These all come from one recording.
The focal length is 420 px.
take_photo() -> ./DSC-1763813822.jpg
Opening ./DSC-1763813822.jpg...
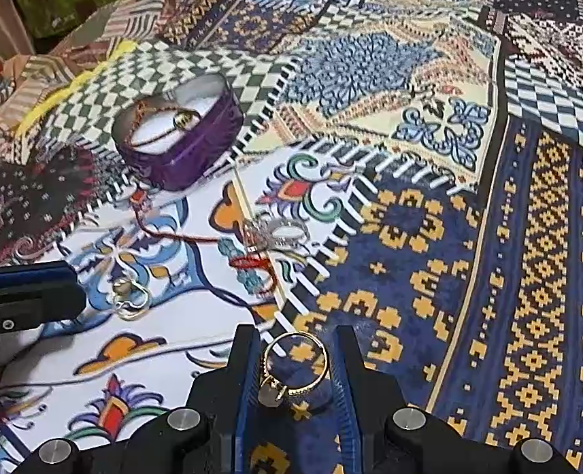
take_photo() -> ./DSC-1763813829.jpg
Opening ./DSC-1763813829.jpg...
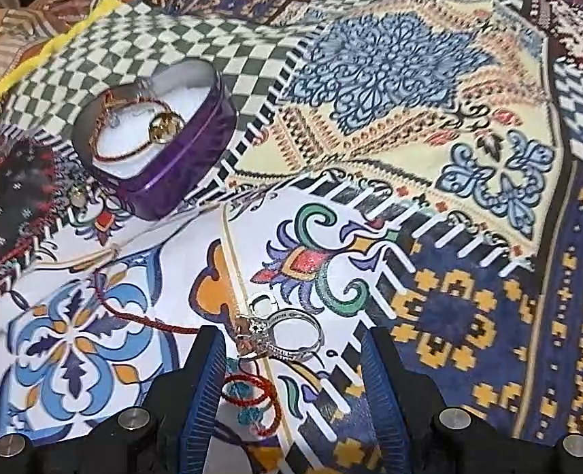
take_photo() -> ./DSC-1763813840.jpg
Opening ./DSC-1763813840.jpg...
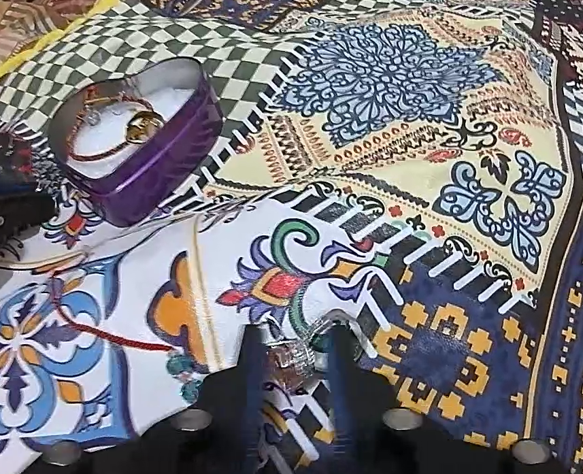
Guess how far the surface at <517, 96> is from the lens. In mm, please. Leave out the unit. 196
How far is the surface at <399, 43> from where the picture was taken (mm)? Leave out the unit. 257
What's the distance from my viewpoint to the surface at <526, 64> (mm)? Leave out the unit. 233
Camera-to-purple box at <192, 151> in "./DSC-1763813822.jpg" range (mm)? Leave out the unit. 273
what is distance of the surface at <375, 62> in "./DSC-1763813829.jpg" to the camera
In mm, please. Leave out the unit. 250
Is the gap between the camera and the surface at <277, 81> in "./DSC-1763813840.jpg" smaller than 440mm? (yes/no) yes
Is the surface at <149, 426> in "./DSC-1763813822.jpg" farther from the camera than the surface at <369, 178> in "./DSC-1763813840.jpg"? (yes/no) no
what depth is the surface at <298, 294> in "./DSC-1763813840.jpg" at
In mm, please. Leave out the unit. 137
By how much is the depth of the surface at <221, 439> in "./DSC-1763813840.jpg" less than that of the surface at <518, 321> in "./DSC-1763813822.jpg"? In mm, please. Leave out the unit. 83
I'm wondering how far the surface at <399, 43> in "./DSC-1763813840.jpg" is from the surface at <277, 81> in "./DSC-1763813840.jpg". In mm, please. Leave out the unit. 91
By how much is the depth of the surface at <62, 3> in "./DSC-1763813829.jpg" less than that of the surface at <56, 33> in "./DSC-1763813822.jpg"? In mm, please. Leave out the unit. 606
